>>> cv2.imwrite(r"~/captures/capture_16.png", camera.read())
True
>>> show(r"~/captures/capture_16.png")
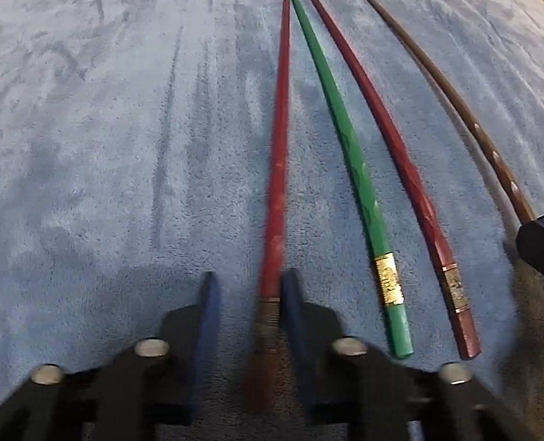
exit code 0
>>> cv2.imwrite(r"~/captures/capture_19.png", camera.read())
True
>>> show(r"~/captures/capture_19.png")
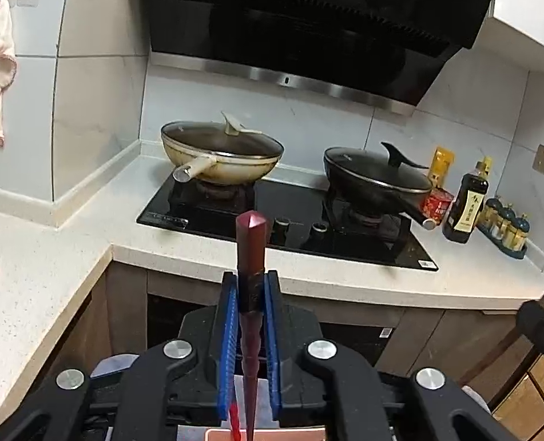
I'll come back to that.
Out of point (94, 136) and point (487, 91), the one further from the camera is point (487, 91).
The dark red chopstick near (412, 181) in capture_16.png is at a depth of 14.6cm.
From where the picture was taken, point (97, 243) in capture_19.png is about 64.4cm away.
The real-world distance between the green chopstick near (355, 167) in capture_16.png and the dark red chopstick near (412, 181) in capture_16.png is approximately 2.7cm.
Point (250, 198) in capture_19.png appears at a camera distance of 96.9cm.
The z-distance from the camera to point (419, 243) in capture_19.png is 95.2cm.
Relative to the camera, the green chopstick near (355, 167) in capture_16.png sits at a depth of 14.7cm.
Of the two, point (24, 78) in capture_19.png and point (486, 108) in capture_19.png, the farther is point (486, 108) in capture_19.png.
